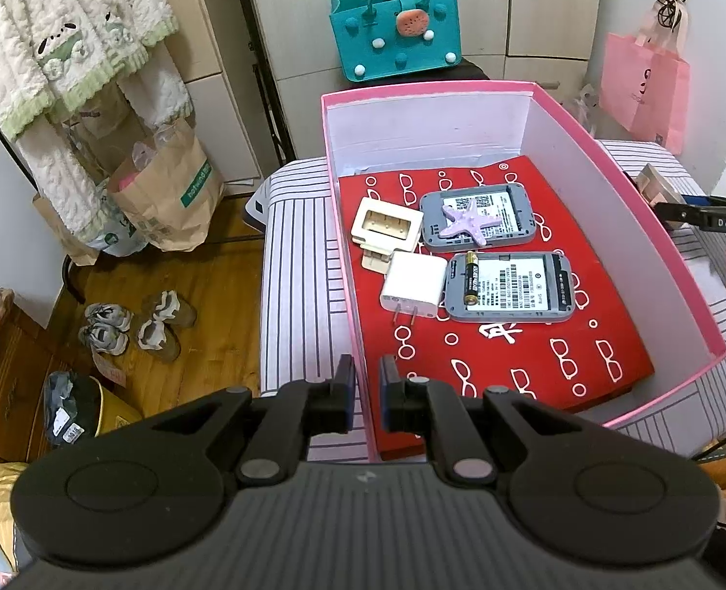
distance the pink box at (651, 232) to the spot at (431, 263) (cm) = 16
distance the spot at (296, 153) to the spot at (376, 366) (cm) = 104
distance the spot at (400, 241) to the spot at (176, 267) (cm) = 120
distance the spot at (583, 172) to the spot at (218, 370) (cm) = 102
